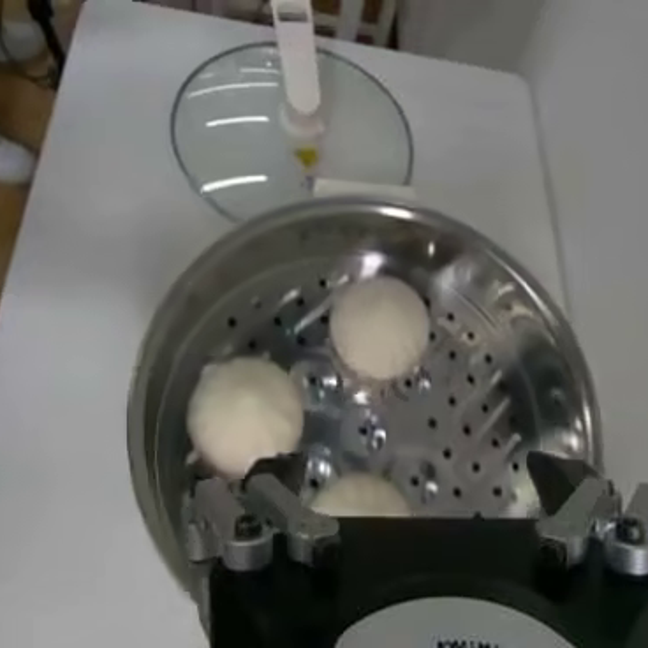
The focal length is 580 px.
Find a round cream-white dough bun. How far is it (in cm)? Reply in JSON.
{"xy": [247, 407], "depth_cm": 35.9}
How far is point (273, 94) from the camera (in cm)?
71.4
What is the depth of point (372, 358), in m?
0.414
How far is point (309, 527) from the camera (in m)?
0.152
